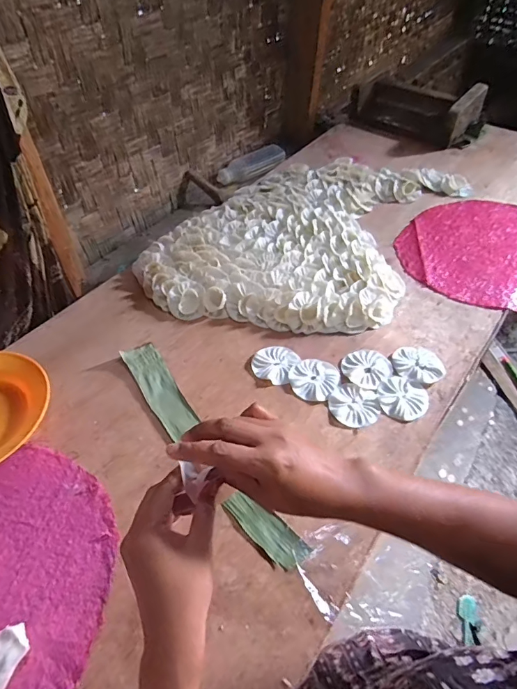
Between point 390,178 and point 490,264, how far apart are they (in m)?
0.326

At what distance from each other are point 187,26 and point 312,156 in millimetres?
447

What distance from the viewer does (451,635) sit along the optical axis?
1.227m

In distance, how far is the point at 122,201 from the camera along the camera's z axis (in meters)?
0.993

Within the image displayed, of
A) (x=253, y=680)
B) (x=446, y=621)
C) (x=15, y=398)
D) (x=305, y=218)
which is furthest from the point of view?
(x=446, y=621)

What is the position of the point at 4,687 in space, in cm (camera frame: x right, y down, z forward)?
(-24.5, 33.2, 41.0)

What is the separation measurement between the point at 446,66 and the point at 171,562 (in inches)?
93.46

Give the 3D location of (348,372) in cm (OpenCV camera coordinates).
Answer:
(14.6, 4.6, 68.7)

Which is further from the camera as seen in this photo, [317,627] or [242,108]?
[242,108]

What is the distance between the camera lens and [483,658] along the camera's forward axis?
0.923 feet

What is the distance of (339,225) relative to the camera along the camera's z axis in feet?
2.937

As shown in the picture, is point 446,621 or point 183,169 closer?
point 183,169

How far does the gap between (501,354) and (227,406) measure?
1624 mm

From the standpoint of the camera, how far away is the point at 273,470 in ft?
1.085

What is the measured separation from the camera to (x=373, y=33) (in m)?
1.463

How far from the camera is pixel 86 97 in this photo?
817mm

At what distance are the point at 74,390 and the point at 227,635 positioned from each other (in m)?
0.407

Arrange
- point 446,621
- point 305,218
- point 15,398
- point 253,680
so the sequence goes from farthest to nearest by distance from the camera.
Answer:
point 446,621 → point 305,218 → point 15,398 → point 253,680

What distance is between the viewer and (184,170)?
110.5 cm

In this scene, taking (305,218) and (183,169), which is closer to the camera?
(305,218)

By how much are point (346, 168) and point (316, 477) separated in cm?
90.1

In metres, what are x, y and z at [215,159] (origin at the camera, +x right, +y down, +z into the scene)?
(-0.118, -0.513, 1.173)

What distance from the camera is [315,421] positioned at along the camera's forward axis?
2.092 ft
